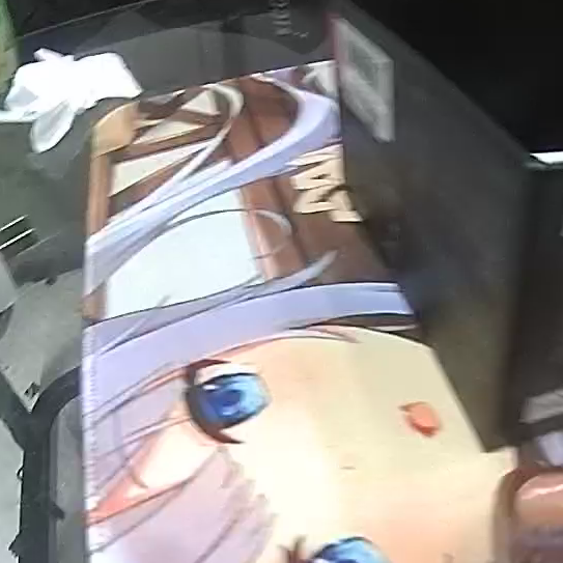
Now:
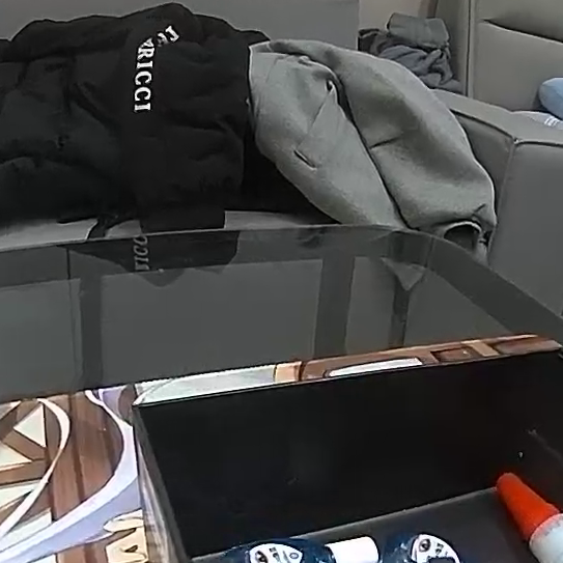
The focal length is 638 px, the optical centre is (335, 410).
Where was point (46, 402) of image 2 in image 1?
[213, 86]
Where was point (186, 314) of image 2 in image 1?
hidden
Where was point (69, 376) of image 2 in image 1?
[233, 69]
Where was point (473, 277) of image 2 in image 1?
out of view
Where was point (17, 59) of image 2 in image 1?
out of view
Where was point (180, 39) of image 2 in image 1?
out of view
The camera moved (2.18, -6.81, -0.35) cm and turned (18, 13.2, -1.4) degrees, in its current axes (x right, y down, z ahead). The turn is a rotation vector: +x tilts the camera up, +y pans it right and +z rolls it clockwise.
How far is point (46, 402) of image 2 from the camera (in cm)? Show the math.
Same point in image 1: (213, 86)
Lens distortion: too large to triangulate
Depth ≈ 31.0 cm
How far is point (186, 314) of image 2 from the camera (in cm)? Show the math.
Same point in image 1: hidden, so can't triangulate
Depth ≈ 41.8 cm
